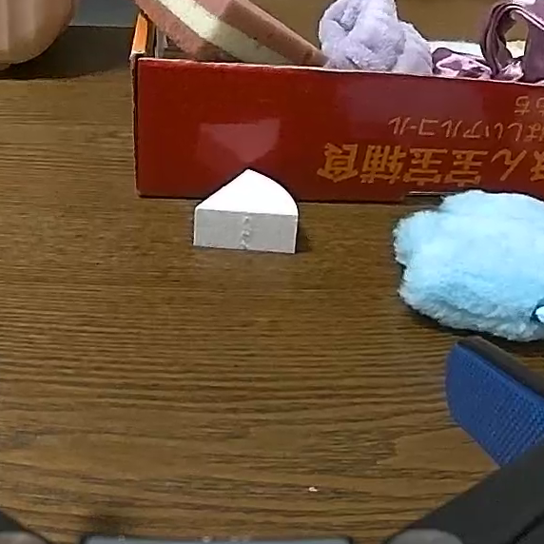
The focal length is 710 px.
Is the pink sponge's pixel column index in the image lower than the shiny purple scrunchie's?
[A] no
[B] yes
B
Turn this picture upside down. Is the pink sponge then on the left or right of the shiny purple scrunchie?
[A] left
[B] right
B
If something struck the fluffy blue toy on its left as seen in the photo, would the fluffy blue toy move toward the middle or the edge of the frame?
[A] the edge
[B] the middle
A
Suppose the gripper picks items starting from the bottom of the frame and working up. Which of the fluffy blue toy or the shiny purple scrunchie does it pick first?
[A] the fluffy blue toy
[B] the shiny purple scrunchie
A
